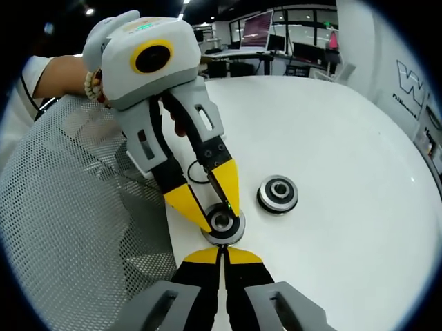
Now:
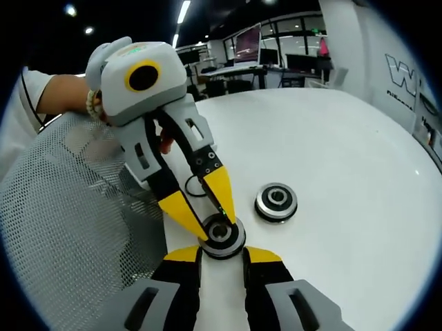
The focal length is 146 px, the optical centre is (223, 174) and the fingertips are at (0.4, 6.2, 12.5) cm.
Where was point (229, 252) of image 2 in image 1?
[229, 242]
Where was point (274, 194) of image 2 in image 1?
[277, 186]
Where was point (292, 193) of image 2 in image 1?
[294, 187]
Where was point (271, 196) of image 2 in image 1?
[274, 189]
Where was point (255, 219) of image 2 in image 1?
[256, 209]
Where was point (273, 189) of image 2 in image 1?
[277, 181]
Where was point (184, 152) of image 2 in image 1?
[190, 140]
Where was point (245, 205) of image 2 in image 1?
[247, 194]
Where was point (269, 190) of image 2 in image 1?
[273, 182]
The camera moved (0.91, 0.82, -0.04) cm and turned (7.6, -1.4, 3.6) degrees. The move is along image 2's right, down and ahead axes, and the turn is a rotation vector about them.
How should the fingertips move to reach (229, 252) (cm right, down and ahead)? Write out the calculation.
In image 1: (229, 242)
Lens distortion: too large to triangulate
Estimated depth ≈ 10.9 cm
Right of the camera ≈ 0.5 cm
Down from the camera ≈ 6.5 cm
Offset = (right, down, depth) - fingertips = (0.5, 6.5, 10.9) - (0.4, 6.2, 12.5) = (0.1, 0.3, -1.6) cm
Would the fingertips close on that exact spot? yes
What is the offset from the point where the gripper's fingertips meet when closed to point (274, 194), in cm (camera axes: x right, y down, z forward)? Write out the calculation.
In image 1: (277, 186)
Lens distortion: small
Without the rotation = (277, 186) rotated by (-7.6, 1.4, -3.6) degrees = (283, 202)
Parallax in x = 283 - 274 = 9 px, too small to triangulate
Estimated depth ≈ 13.8 cm
Right of the camera ≈ 5.1 cm
Down from the camera ≈ 1.9 cm
Offset = (right, down, depth) - fingertips = (5.1, 1.9, 13.8) - (0.4, 6.2, 12.5) = (4.7, -4.3, 1.3) cm
Would the fingertips close on that exact spot? no
